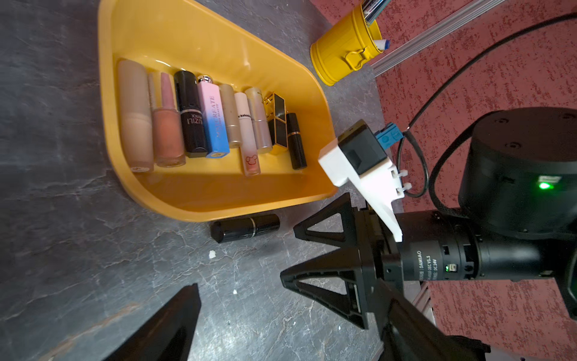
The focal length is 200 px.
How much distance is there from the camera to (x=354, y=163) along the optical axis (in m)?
0.156

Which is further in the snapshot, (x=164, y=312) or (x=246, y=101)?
(x=246, y=101)

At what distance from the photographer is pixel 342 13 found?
56.9cm

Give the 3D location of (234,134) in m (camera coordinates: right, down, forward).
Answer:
(-0.056, -0.045, 0.220)

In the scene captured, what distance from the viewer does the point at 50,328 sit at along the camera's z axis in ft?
0.395

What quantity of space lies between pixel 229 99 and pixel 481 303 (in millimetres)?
816

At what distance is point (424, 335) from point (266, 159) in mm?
230

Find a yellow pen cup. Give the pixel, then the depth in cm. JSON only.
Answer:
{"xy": [340, 59], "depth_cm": 39.5}

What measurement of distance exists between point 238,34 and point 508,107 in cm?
74.5

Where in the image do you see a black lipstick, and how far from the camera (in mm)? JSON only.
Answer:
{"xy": [244, 228], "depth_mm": 201}

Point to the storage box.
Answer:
[219,203]

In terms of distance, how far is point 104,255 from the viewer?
0.471ft

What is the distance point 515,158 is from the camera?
4.61 inches

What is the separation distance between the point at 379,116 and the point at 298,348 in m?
0.664

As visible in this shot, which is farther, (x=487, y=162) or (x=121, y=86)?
(x=121, y=86)

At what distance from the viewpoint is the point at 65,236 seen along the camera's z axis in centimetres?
13.2

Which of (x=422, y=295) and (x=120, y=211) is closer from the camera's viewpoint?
(x=120, y=211)

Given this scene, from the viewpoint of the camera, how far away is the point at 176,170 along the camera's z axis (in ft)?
0.611

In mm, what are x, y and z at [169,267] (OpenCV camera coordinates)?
(-97, 69, 170)

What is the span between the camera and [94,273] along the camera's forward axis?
0.138 m
